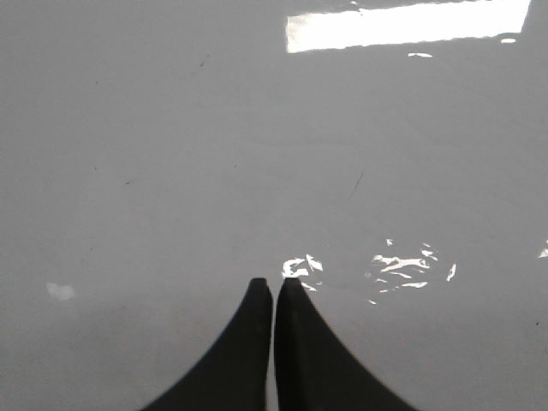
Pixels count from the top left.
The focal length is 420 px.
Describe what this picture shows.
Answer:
A plain grey surface with a few faint marks and bright white reflections is seen beyond two dark, pointed gripper fingers.
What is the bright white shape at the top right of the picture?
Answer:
A reflection of light
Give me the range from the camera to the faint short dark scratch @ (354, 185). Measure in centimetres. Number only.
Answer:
21.7
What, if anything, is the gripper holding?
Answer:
The gripper isn't holding anything.
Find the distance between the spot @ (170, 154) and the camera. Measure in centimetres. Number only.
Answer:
22.0
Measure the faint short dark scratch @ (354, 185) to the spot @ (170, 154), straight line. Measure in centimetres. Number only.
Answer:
9.7
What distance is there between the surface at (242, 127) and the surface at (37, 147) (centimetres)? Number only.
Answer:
10.6
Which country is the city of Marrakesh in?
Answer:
Morocco
